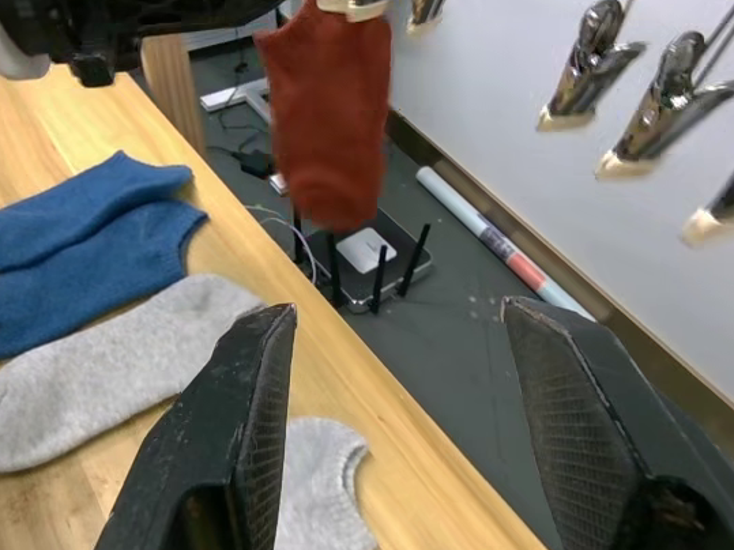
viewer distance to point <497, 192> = 1.316 metres
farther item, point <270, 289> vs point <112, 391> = point <270, 289>
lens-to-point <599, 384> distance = 0.069 metres
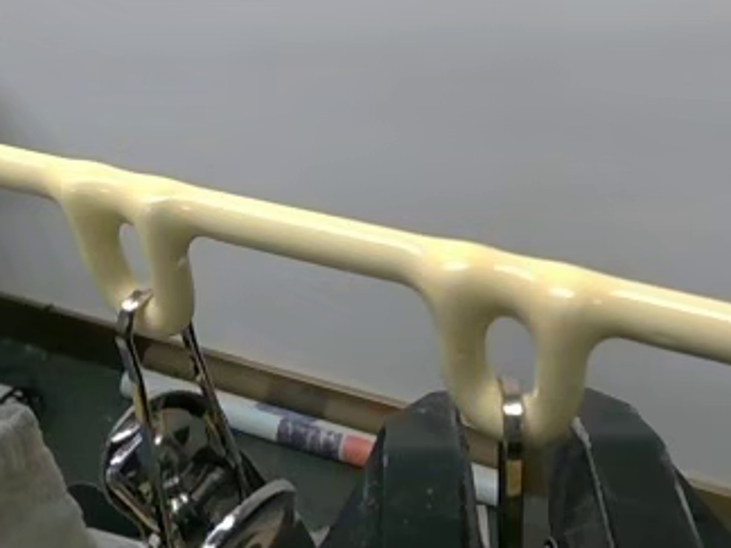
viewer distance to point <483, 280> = 0.090 metres
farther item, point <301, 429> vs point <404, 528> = point <301, 429>
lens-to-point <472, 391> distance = 0.096 metres
